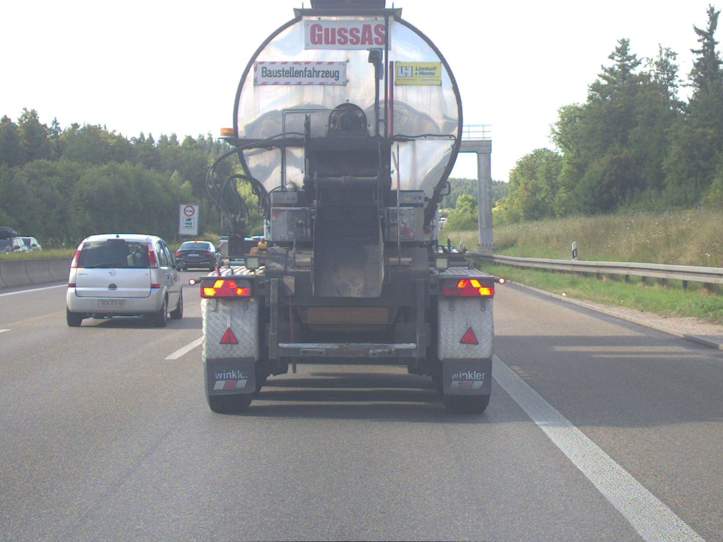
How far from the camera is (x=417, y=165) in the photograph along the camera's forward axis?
13263 mm

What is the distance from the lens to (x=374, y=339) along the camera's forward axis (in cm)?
1435

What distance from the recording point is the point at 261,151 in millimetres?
13162

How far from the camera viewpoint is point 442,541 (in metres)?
7.78

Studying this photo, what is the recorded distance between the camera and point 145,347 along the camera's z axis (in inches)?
837

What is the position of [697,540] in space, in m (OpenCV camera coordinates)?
(1.70, 1.35, 7.82)

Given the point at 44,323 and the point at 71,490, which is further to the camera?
the point at 44,323

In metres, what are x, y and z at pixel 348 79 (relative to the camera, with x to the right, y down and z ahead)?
(-0.12, -1.63, 13.27)

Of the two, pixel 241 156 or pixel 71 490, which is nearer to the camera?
pixel 71 490

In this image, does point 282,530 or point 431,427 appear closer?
point 282,530

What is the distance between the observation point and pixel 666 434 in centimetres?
1209

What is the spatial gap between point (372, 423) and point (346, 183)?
2023 mm

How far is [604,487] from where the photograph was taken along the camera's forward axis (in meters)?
9.51

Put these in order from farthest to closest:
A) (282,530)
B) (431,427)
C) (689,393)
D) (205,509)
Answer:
1. (689,393)
2. (431,427)
3. (205,509)
4. (282,530)

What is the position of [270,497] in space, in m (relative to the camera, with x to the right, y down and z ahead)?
(-0.53, 1.32, 9.11)

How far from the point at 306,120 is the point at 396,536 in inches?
235

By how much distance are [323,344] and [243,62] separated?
2862 mm

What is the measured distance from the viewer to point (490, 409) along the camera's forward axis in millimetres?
12874

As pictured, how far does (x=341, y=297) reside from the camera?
12632 millimetres

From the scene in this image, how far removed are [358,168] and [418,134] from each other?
59 centimetres

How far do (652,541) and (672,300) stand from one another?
2452cm

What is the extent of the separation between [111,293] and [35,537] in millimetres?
17594

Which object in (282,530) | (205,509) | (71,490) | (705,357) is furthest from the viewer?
(705,357)
